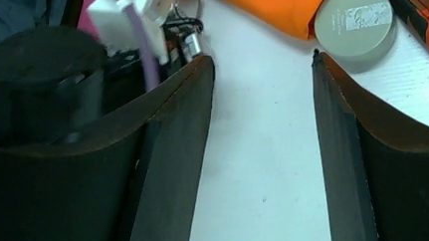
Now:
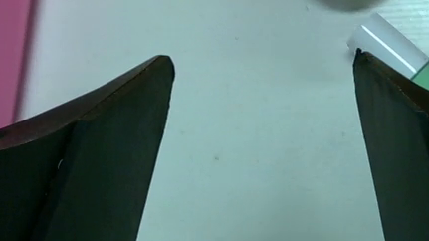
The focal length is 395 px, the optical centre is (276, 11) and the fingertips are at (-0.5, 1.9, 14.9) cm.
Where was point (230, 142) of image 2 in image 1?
[274, 185]
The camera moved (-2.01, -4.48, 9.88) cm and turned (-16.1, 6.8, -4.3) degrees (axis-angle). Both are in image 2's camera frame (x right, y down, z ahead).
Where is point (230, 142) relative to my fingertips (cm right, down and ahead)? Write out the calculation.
Same point in image 1: (274, 185)
Lens distortion: small
Corrected for the turn = (274, 185) rotated by (16.1, -6.8, 4.3) degrees = (220, 63)
Shift in y = 63 - 142 = -79 px
Pixels from centre = 63 - 11 = 52 px
Depth = (focal length · move down - pixels from centre · move ahead) / shift = (395 · (-4.48) - 52 · 9.88) / (-79) = (-1769.6 - 513.76) / (-79) = -2283.36 / (-79) = 28.9 cm
Right of the camera = (x - centre x) · depth / focal length = (230 - 276) · 28.9 / 395 = -3.4 cm
Down from the camera = (y - centre y) · depth / focal length = (142 - 11) · 28.9 / 395 = 9.6 cm
Offset = (right, down, depth) - fingertips = (-3.4, 9.6, 28.9) - (-0.5, 1.9, 14.9) = (-2.9, 7.7, 14.0) cm
Would the fingertips close on that exact spot? no
